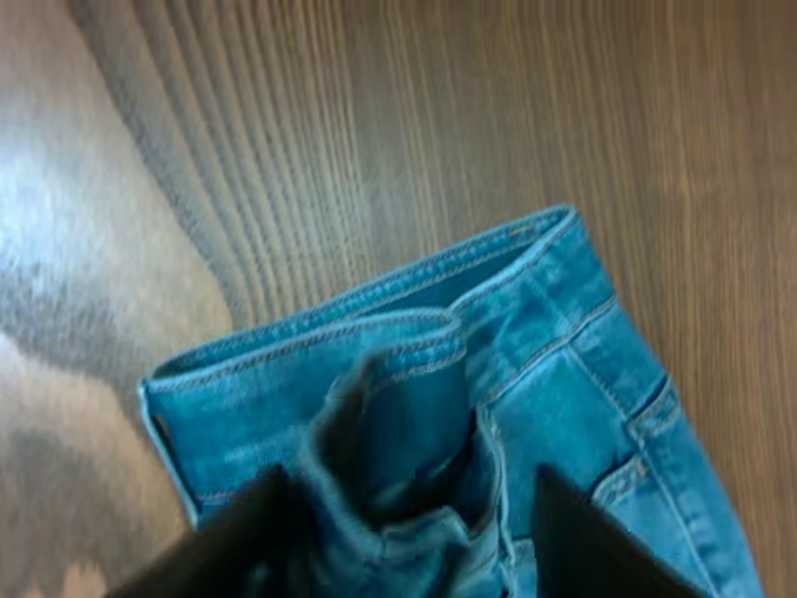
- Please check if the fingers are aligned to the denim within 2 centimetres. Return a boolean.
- false
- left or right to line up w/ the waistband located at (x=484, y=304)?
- right
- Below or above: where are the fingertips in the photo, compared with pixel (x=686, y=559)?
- above
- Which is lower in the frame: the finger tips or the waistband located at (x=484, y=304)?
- the finger tips
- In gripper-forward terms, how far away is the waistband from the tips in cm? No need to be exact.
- approx. 10 centimetres
